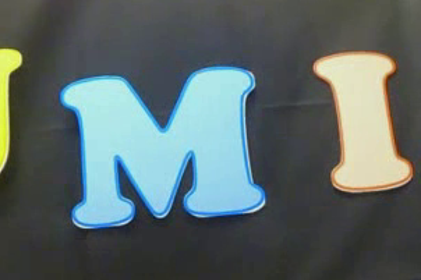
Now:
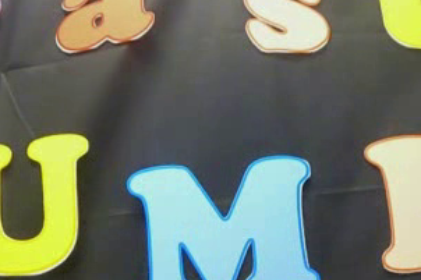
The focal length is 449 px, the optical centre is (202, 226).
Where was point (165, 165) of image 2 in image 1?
[101, 75]
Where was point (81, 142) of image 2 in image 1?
[14, 56]
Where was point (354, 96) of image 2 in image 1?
[305, 13]
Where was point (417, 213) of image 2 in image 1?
[369, 131]
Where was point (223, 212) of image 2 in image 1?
[162, 123]
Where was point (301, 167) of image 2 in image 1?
[246, 79]
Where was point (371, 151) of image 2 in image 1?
[320, 66]
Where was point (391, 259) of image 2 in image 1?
[340, 177]
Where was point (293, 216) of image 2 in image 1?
[236, 128]
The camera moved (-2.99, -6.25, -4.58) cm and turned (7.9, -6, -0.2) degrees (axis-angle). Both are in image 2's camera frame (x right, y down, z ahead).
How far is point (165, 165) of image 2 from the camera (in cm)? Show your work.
Same point in image 1: (101, 75)
Lens distortion: too large to triangulate
Depth ≈ 84.7 cm
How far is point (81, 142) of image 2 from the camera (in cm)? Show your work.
Same point in image 1: (14, 56)
Lens distortion: too large to triangulate
Depth ≈ 85.7 cm
